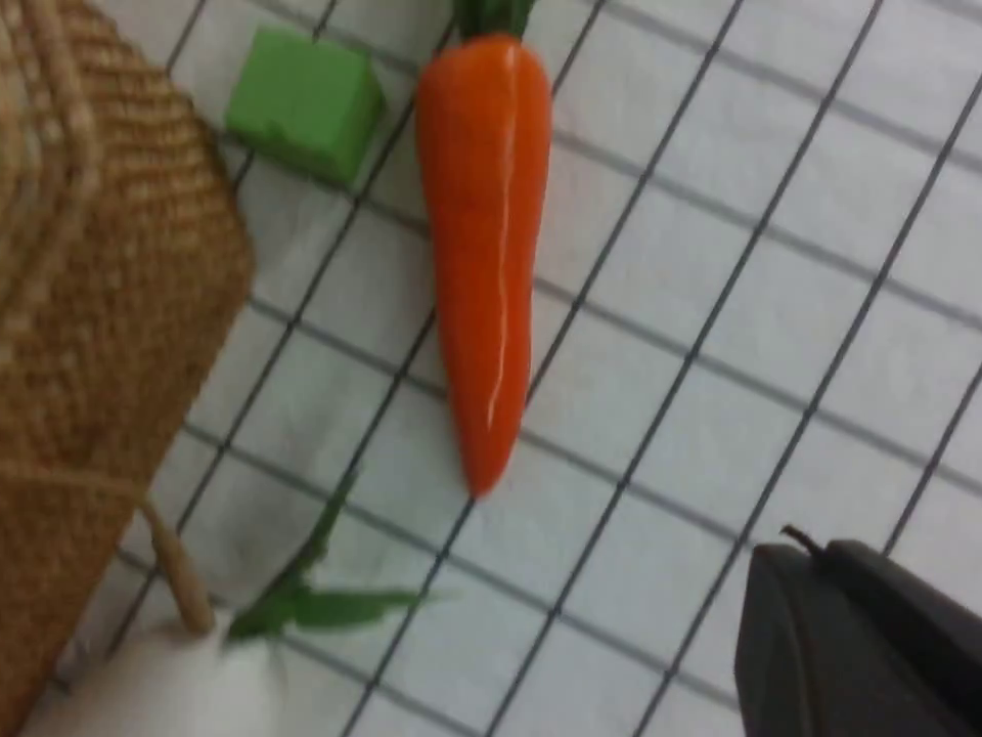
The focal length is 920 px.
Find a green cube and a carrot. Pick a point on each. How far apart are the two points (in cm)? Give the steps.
Green cube: at (308, 95), depth ≈ 28.2 cm
Carrot: at (486, 90), depth ≈ 27.7 cm
Offset in the image plane ≈ 5.4 cm
Depth offset = 28.2 - 27.7 = 0.5 cm
Straight-line distance = √(offset in the image plane² + depth offset²) = √(5.4² + 0.5²) = 5.4 cm
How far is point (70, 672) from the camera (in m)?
0.31
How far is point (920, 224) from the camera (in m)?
0.30
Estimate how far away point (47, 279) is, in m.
0.20
